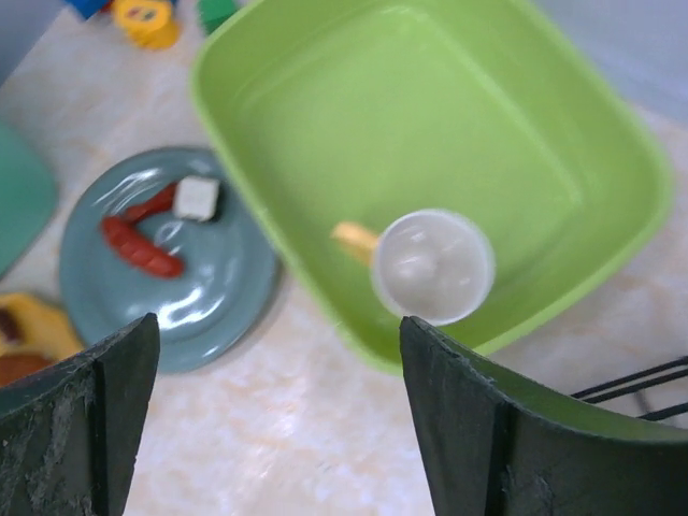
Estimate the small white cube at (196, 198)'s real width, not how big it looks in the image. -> It measures about 41 millimeters.
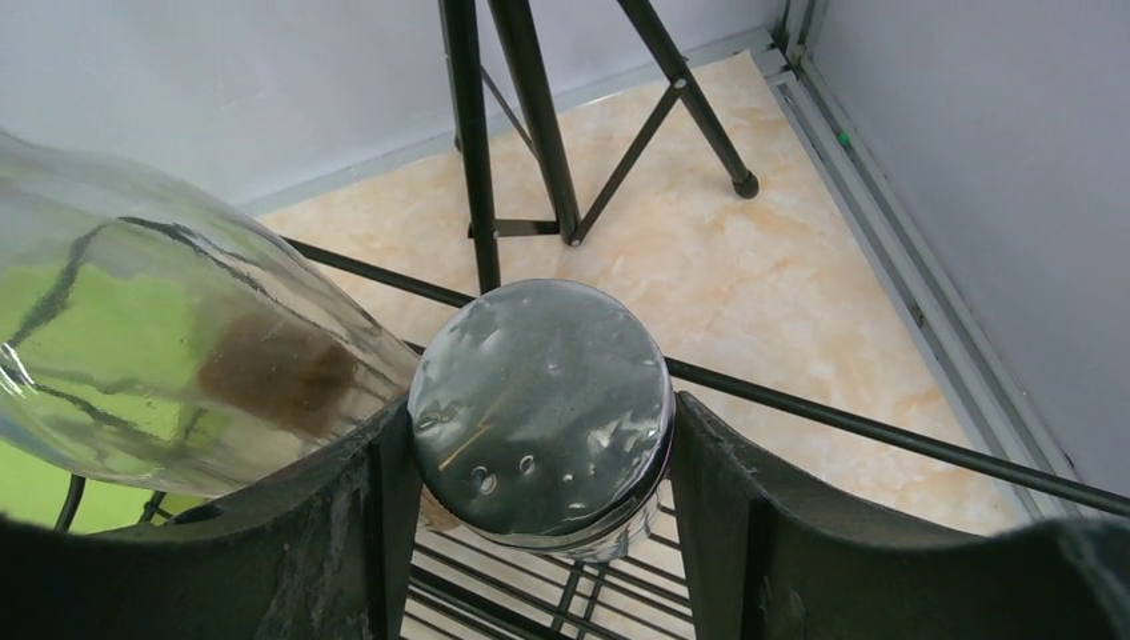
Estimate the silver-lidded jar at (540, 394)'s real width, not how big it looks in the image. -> It measures about 57 millimeters.
